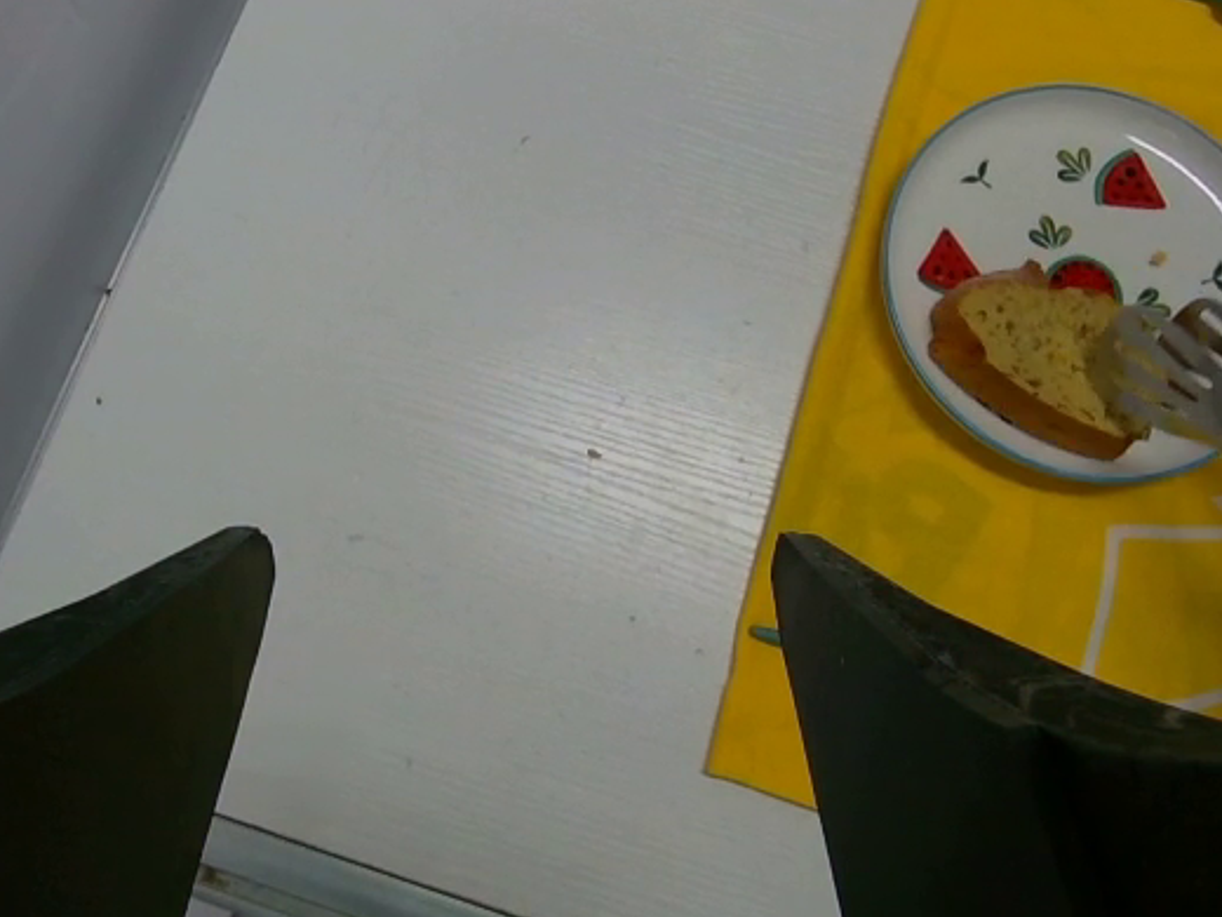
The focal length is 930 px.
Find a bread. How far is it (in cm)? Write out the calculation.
Position in the image: (1016, 339)
Edge pixels: (1013, 425), (1080, 290)
Apparent span = √((1080 − 1013)² + (425 − 290)²) = 151 px
True span ≈ 7.2 cm
Depth = focal length × true span ÷ apparent span = 930 × 7.2 ÷ 151 = 44.3 cm
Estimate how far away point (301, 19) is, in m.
0.491
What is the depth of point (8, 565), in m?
0.432
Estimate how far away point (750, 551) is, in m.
0.436
